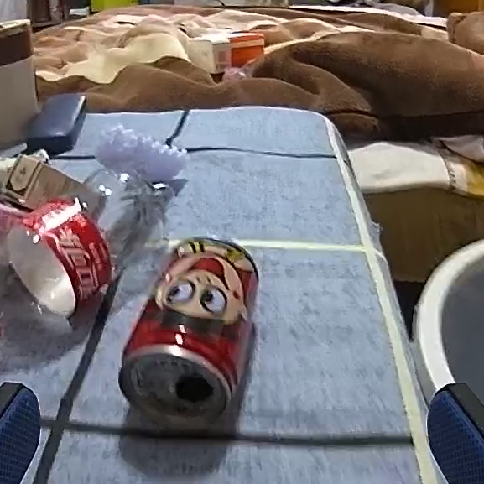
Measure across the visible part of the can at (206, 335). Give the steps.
Physical span ≈ 4.8 cm
Edge pixels: (142, 310), (248, 352)
Apparent span = √((248 − 142)² + (352 − 310)²) = 114 px
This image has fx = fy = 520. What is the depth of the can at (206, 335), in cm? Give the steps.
Distance from the camera = focal length × physical span ÷ apparent span = 520 × 4.8 ÷ 114 = 21.9 cm
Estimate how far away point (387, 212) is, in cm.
70.1
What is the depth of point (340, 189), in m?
0.402
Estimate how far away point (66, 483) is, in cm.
18.8
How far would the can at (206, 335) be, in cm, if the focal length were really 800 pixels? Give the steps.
Distance from the camera = focal length × physical span ÷ apparent span = 800 × 4.8 ÷ 114 = 33.7 cm
